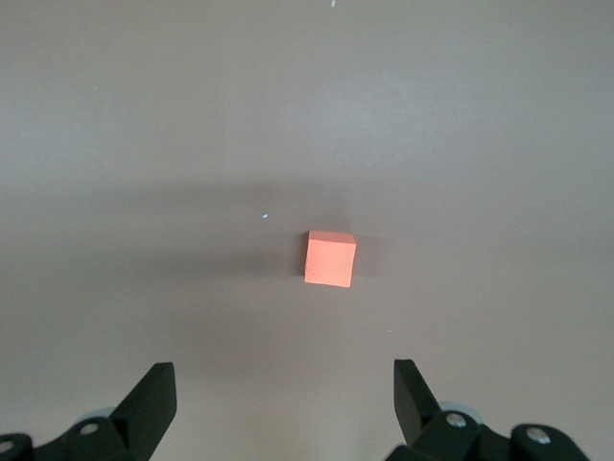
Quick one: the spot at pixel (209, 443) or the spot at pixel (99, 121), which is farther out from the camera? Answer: spot at pixel (209, 443)
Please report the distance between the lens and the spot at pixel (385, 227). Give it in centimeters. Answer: 54.5
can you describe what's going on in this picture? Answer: a small orange block sits by itself on a plain greyish surface, with soft shadows around it. two black gripper fingers poke in from the bottom left and bottom right corners. there are also a few tiny pale specks on the surface.
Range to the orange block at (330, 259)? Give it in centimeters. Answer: 49.5
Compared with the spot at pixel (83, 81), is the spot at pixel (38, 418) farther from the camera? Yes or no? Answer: yes
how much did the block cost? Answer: can't tell from the photo
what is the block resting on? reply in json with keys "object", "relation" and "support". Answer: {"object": "orange block", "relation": "on", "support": "plain grey surface"}
